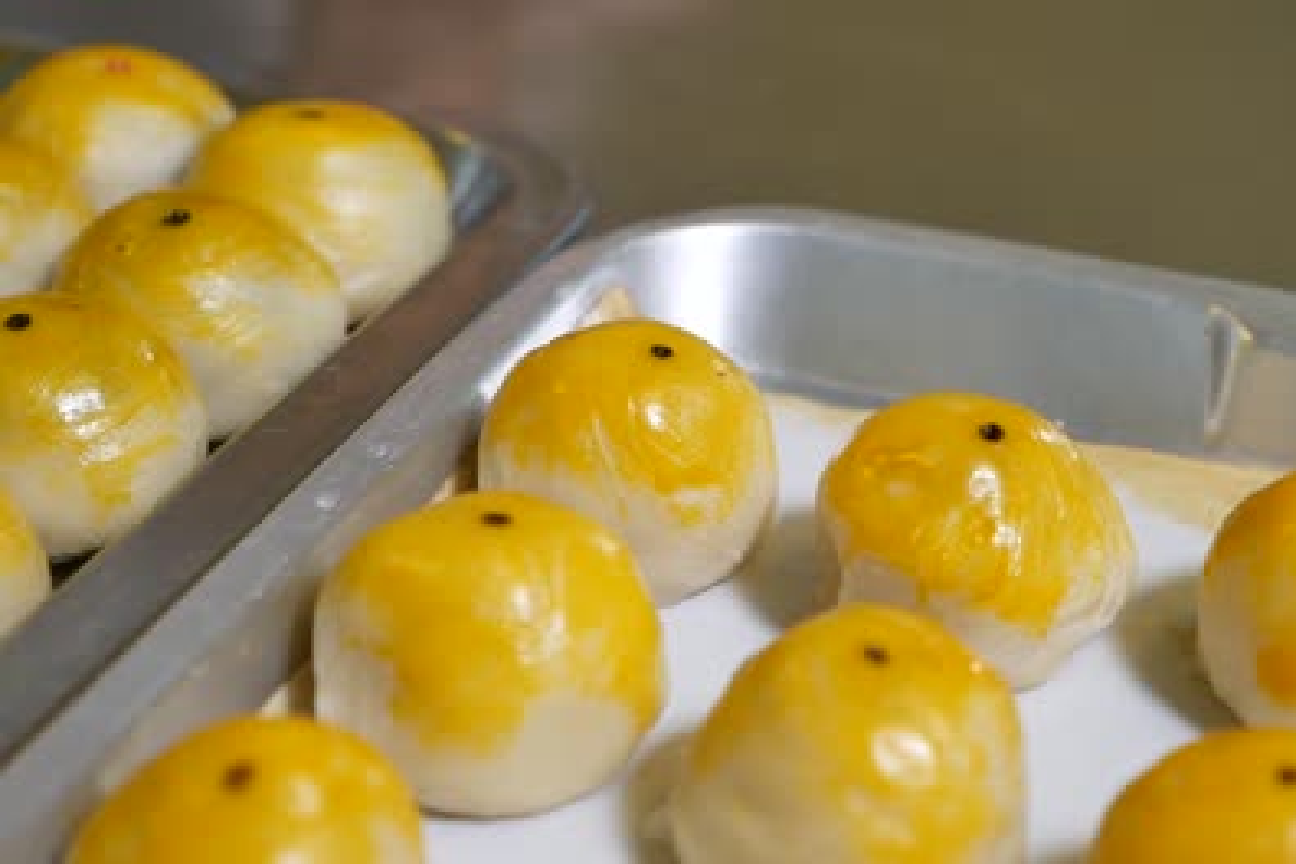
Is the breadth of the yellow glazed pastry at x=492, y=652 smaller than 3 cm? Return a boolean. false
